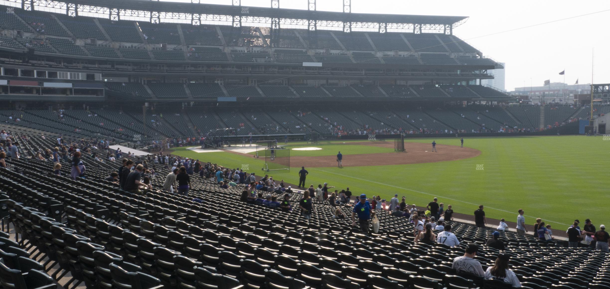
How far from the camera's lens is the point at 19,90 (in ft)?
180

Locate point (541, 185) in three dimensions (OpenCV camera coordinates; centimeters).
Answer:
(1466, 253, 2775)

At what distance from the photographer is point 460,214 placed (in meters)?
21.0

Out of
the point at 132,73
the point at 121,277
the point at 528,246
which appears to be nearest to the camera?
the point at 121,277

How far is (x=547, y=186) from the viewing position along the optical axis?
27.4m

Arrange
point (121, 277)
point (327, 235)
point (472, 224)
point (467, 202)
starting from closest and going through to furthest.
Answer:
point (121, 277) → point (327, 235) → point (472, 224) → point (467, 202)

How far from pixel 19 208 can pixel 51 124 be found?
4999cm

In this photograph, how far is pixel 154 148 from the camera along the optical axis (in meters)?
50.5

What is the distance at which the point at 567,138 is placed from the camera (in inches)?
2606

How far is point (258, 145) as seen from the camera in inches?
2323

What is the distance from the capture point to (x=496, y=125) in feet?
259

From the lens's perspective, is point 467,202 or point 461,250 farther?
point 467,202

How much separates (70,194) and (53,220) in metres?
2.36

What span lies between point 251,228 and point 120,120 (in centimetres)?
5685

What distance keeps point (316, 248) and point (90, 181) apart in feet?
32.8

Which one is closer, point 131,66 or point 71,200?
point 71,200

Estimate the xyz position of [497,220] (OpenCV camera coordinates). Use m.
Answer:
(8.58, 3.37, 19.91)

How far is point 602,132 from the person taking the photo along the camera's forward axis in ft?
254

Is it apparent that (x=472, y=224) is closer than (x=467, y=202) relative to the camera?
Yes

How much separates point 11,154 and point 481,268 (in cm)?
2322

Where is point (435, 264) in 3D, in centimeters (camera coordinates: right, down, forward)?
(240, 220, 821)

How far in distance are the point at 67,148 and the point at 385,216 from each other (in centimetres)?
2271

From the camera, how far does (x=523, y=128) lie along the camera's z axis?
78438 mm
